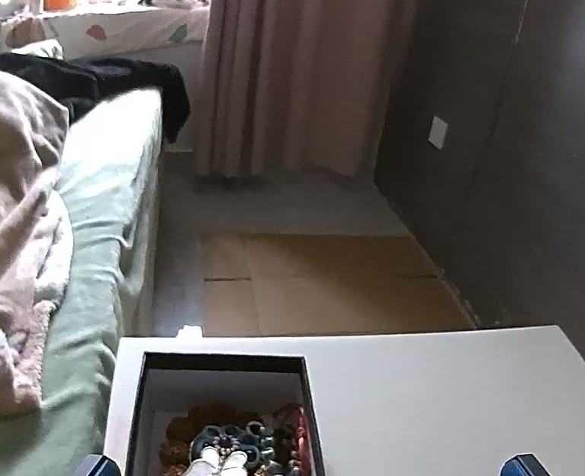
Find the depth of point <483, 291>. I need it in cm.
Looks like 111.5 cm.
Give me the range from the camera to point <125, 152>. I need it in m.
0.755 m from the camera.
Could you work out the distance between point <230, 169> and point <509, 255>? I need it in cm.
97.8 cm
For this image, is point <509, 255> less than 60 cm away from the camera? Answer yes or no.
No
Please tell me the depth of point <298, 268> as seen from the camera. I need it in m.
Estimated at 1.276 m.
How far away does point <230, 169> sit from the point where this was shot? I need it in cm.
Point <230, 169> sits about 162.6 cm away.
